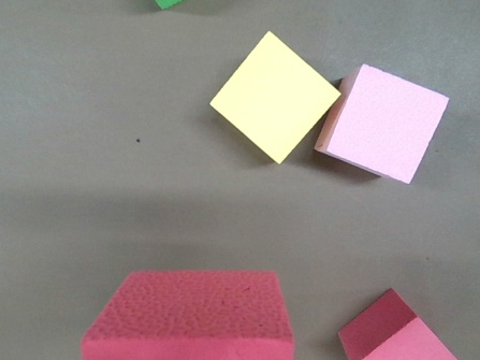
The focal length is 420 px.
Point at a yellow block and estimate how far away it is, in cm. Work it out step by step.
Position in the image: (276, 98)
Opposite edges: (244, 133), (305, 62)
Size in pixels = √((305 − 244)² + (133 − 62)²) = 94 px
Actual size ≈ 5.9 cm
Depth = focal length × actual size ÷ size in pixels = 420 × 5.9 ÷ 94 = 26.4 cm
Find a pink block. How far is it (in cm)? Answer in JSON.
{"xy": [187, 353], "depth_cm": 11.7}
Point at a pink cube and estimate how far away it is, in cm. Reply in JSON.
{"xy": [392, 348], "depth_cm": 29.0}
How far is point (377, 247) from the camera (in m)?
0.339
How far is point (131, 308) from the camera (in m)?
0.139
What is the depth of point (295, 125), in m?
0.273
